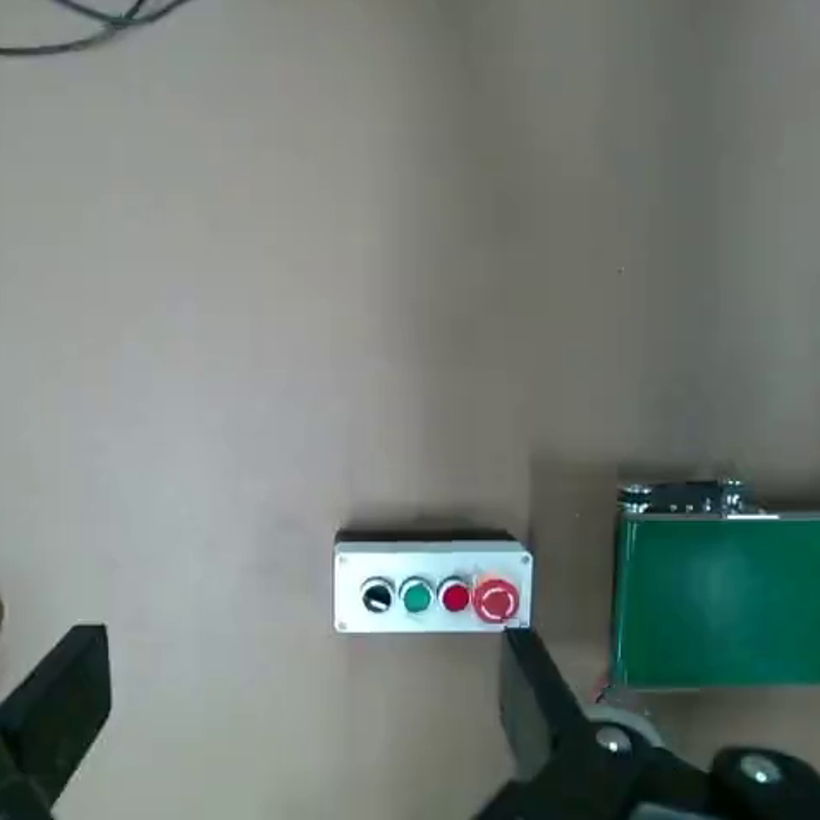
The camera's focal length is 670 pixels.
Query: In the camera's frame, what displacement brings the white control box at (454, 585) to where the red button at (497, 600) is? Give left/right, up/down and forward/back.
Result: right: 1.4 in, down: 0.5 in, back: 0.3 in
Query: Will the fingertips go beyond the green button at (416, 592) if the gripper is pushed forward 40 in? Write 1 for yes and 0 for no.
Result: 1
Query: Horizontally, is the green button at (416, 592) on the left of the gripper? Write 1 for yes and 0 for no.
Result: 0
